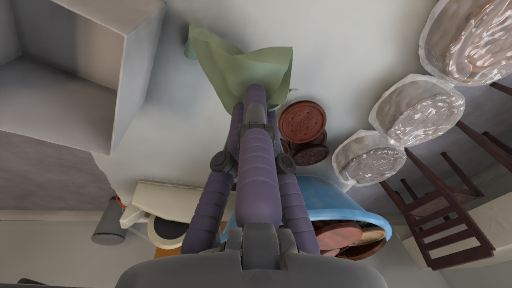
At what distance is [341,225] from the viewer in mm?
315

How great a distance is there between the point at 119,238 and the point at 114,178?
167.5 cm

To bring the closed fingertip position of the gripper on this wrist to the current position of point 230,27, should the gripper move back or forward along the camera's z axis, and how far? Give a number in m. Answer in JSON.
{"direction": "forward", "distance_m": 0.096}

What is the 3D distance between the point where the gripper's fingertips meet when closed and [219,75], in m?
0.048

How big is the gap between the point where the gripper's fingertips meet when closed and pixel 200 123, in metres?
0.216

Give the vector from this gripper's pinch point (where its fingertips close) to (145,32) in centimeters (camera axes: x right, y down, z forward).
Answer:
(-9.4, -7.5, 3.5)

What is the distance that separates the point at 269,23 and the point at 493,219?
199.9 cm

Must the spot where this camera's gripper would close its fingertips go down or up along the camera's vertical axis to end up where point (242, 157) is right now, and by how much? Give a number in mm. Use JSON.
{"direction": "down", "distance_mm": 26}

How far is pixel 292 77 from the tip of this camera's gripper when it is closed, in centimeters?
17.4

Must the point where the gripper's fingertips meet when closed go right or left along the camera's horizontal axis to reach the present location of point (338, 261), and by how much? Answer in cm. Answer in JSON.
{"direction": "right", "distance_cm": 1.9}

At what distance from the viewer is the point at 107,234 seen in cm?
157.9

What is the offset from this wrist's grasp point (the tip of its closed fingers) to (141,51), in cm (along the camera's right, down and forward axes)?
(-10.3, -6.3, 4.4)

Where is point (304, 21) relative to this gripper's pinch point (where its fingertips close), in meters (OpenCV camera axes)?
(0.059, -0.124, 0.097)

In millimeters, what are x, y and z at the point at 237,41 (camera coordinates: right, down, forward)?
(-23, -127, 237)

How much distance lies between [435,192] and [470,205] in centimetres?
125.8

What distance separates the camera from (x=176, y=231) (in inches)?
16.04

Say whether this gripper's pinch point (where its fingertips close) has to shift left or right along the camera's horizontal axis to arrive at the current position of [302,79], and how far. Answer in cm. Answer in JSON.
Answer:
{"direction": "right", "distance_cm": 6.9}

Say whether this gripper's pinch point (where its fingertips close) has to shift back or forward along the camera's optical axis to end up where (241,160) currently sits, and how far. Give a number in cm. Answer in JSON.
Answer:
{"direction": "back", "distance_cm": 6.0}

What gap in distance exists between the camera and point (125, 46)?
0.132 metres

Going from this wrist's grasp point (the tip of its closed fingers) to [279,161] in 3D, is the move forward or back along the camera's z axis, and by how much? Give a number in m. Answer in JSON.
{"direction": "back", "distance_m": 0.027}
